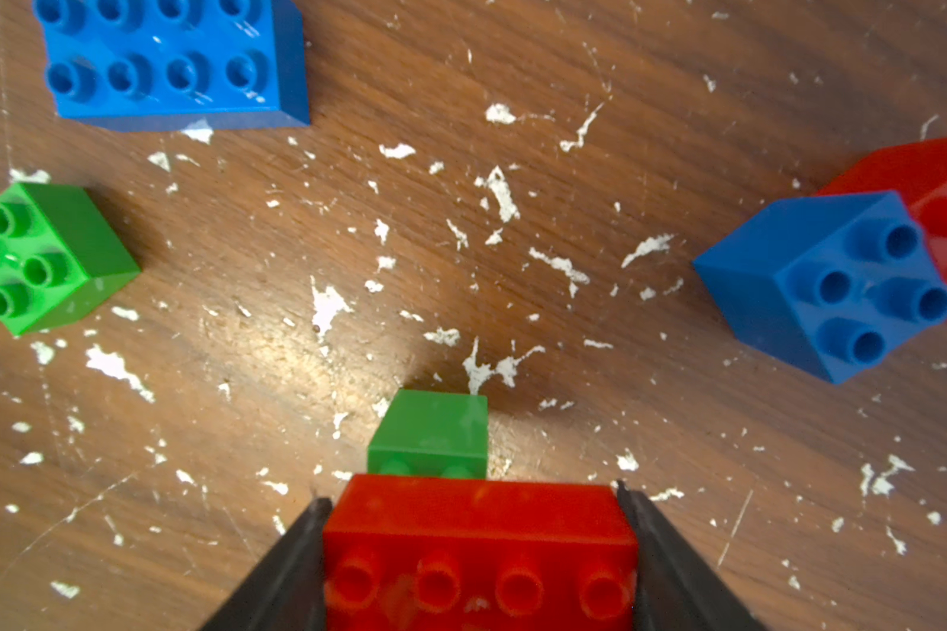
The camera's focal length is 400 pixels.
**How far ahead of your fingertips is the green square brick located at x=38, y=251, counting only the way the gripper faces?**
approximately 46 mm

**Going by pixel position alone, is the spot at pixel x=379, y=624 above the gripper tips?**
no

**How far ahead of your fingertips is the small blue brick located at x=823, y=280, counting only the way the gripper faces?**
approximately 19 mm

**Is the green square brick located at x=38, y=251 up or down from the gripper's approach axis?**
up

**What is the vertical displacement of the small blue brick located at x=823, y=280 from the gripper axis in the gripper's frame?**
up 51 mm

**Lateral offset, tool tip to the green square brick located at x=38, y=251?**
left 126 mm

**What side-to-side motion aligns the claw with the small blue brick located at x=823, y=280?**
right 79 mm

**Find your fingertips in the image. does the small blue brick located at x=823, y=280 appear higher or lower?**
higher

